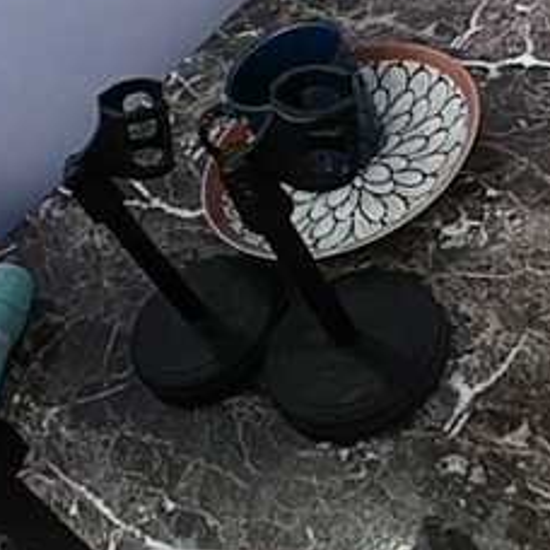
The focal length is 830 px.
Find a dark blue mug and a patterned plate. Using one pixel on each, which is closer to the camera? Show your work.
Dark blue mug: pixel (295, 90), depth: about 36.6 cm
Patterned plate: pixel (423, 90), depth: about 58.6 cm
Depths: 36.6 < 58.6
Closer: dark blue mug
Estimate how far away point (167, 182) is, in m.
0.695
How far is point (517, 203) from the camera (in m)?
0.490
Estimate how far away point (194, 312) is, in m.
0.524
